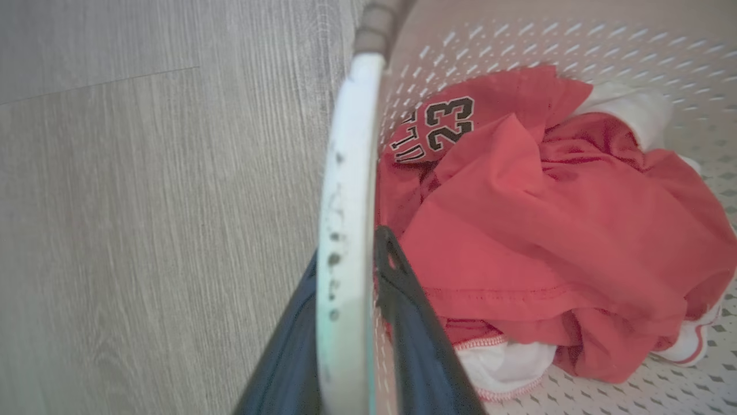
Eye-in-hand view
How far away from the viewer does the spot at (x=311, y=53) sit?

23.5 centimetres

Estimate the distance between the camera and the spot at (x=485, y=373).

16.5 centimetres

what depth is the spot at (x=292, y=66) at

23.4 centimetres

